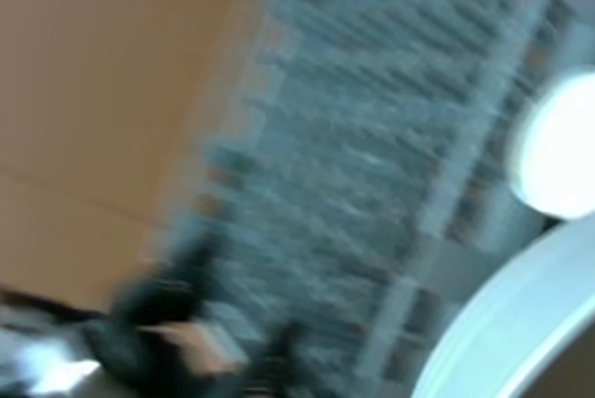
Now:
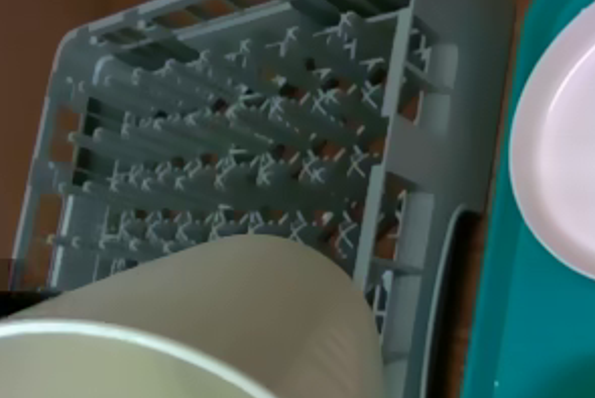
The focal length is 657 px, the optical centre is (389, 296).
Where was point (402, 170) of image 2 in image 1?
out of view
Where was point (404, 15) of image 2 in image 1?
out of view
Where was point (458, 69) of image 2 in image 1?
out of view
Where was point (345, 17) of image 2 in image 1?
out of view
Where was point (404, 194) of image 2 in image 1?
[563, 21]
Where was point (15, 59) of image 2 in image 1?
out of view
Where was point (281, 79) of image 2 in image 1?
out of view
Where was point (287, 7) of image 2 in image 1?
out of view
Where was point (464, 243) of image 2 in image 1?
out of view
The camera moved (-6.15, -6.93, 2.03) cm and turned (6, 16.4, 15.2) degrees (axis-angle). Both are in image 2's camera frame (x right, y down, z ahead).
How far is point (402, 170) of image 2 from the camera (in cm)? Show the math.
Match in image 1: out of view, so can't triangulate
Depth ≈ 38.3 cm
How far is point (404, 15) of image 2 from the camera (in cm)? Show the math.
Match in image 1: out of view, so can't triangulate
Depth ≈ 37.7 cm
